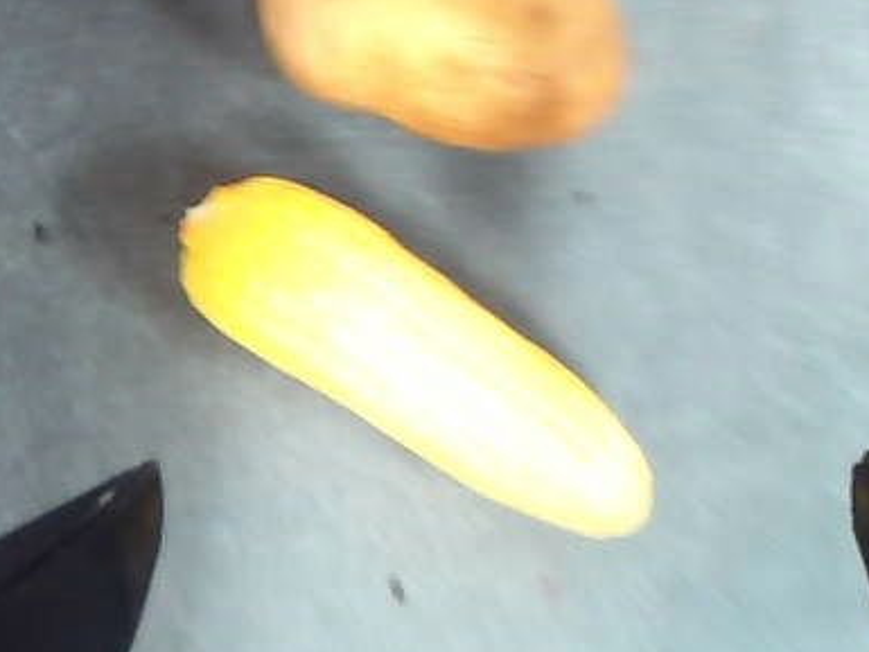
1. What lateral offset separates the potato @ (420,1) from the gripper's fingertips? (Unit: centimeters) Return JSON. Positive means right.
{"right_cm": -2.1}
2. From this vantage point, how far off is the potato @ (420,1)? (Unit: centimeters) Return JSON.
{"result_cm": 23.6}
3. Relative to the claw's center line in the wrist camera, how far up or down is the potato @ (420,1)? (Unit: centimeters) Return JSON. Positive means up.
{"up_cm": 5.0}
